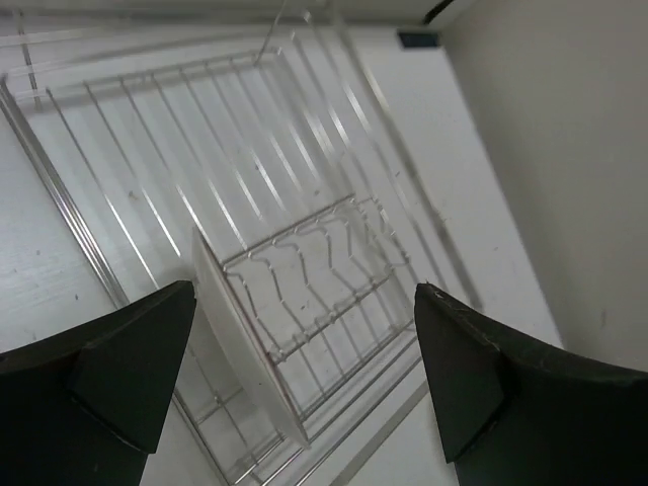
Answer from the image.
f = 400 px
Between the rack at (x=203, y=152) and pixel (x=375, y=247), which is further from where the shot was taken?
pixel (x=375, y=247)
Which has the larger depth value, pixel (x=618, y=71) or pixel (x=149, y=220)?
pixel (x=618, y=71)
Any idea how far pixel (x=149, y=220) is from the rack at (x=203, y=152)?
9.6 centimeters
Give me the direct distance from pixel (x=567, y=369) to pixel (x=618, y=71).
70.7 centimeters
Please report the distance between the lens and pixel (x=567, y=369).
6.9 centimeters
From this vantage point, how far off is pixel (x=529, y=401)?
6.8 centimeters
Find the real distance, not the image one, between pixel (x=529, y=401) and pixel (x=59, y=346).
9.4 centimeters
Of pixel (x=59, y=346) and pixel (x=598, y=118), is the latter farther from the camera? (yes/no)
yes
